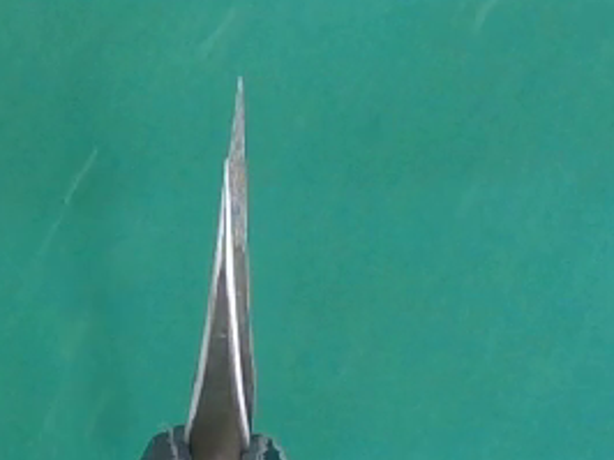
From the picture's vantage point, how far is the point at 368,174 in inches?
8.03

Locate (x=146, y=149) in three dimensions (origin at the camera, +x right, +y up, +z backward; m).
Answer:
(-0.034, 0.017, -0.192)

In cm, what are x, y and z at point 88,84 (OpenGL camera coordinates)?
(-4.4, 2.9, -18.5)

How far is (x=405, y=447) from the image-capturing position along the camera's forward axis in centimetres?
23.4

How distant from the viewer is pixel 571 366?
9.23 inches

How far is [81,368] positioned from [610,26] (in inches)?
5.41

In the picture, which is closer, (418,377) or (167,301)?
(167,301)

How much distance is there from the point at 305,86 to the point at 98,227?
0.053 meters

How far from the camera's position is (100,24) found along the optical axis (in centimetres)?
18.1

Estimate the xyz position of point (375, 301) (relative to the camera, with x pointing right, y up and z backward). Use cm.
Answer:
(1.6, -1.7, -21.6)

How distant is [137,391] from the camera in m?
0.212

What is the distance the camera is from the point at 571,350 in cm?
23.2

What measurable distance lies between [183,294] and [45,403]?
0.141 feet

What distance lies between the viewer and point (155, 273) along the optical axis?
0.202m

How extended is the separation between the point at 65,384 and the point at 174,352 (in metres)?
0.027

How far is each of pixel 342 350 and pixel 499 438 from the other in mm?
53

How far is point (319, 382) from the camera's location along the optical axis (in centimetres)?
22.1

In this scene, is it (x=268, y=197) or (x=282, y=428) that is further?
(x=282, y=428)

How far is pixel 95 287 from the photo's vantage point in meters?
0.201
